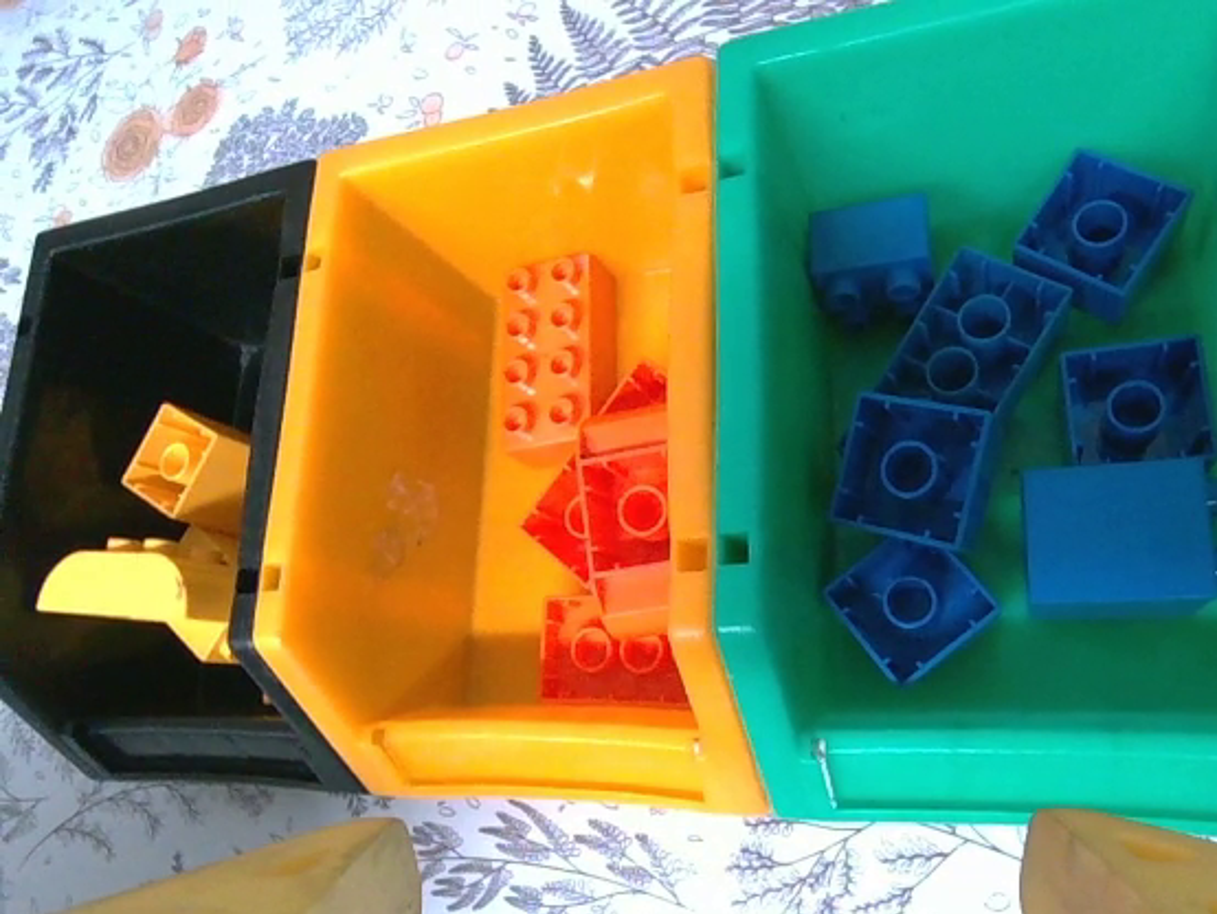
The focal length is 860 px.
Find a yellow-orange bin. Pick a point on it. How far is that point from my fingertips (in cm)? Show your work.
Where the fingertips would meet: pixel (720, 853), depth ~ 9.3 cm
Yellow-orange bin: pixel (407, 583), depth ~ 25.2 cm
Forward = object depth - fingertip depth = 25.2 - 9.3 = 15.9 cm
Right of the fingertips ~ -9.0 cm
Down from the fingertips ~ -1.9 cm
Straight-line distance = sqrt(forward**2 + right**2 + down**2) = sqrt(15.9**2 + (-9.0)**2 + (-1.9)**2) = 18.4 cm
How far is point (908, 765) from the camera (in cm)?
18.8
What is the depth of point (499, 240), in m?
0.27
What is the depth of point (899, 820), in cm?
19.6
